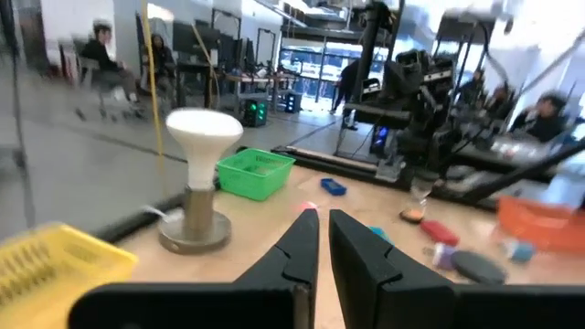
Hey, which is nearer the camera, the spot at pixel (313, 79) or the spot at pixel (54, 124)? The spot at pixel (54, 124)
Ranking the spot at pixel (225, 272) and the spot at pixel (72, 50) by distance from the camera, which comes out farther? The spot at pixel (72, 50)
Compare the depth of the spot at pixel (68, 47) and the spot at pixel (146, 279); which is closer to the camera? The spot at pixel (146, 279)
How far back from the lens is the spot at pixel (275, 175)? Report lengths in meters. 0.58 metres
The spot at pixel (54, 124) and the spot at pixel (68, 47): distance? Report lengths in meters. 1.10 metres
